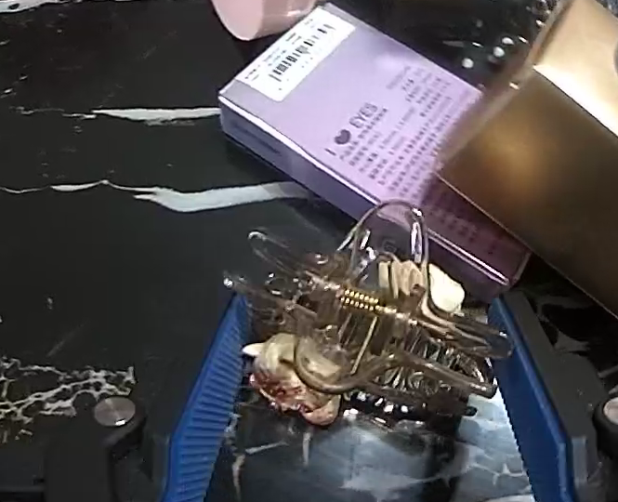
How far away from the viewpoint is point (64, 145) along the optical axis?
0.158 meters

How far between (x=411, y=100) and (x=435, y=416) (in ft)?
0.274

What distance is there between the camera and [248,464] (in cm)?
12.5

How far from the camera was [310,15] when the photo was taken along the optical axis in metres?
0.163

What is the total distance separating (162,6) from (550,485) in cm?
18.6

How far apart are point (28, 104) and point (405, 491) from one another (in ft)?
0.511

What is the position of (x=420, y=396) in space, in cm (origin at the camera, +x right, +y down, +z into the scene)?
(2.3, 3.2, 11.8)

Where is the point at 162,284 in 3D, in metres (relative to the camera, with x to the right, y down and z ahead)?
(-0.037, 0.009, 0.142)

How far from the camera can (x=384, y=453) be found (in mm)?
127

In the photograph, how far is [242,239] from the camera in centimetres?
14.9

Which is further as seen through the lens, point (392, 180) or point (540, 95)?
point (392, 180)

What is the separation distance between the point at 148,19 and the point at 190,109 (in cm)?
4.5

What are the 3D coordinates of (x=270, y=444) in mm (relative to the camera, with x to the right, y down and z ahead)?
(-9, 45, 127)

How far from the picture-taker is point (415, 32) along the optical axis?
0.163 meters

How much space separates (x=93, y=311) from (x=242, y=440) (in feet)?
0.160

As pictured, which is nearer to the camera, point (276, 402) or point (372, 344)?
point (372, 344)

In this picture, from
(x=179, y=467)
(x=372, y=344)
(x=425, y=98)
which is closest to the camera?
(x=179, y=467)

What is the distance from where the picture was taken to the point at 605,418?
74 mm

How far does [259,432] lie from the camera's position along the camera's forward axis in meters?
0.128

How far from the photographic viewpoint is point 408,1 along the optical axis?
15.2 cm

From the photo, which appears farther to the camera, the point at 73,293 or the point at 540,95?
the point at 73,293

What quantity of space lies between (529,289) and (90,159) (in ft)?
0.422

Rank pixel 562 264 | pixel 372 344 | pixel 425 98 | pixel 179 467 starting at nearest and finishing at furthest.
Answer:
pixel 179 467
pixel 372 344
pixel 562 264
pixel 425 98
